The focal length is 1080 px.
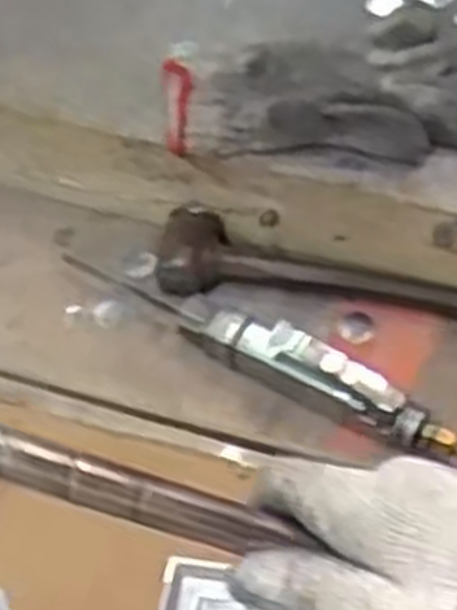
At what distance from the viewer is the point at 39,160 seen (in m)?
0.698

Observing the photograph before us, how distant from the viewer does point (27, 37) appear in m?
0.718

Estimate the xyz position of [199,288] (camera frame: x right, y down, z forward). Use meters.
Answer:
(-0.018, -0.009, 0.659)

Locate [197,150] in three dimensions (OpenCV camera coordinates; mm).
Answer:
(-18, -88, 638)

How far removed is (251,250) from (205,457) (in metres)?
0.149

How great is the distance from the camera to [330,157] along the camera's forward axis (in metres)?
0.626

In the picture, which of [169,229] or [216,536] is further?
[169,229]

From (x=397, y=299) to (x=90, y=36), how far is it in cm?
26.5

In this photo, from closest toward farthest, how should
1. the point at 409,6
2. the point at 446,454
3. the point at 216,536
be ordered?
the point at 216,536, the point at 446,454, the point at 409,6

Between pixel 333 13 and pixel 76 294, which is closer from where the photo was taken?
pixel 76 294

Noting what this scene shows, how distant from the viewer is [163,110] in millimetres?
666

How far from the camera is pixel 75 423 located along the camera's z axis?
609mm

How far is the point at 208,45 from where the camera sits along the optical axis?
2.241 feet

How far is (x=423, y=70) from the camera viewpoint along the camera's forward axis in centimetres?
65.4

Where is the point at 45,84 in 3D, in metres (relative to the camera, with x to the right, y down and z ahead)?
(-0.113, -0.136, 0.691)

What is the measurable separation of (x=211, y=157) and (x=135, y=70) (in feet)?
0.305

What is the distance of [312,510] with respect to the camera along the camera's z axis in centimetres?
40.2

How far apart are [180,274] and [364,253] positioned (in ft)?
0.363

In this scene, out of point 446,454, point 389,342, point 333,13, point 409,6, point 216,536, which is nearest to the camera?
point 216,536

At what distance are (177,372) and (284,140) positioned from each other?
146 mm

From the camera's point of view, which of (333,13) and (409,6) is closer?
(409,6)

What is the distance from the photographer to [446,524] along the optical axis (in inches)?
15.22
